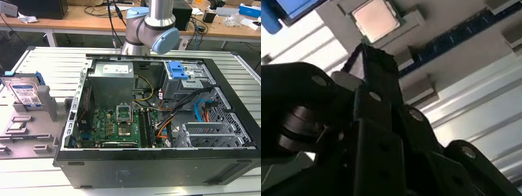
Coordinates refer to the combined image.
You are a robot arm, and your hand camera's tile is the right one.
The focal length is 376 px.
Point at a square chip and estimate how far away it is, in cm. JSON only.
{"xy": [376, 16], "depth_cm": 32.0}
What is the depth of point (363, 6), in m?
0.317
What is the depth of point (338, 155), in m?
0.094
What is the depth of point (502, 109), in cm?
38.8
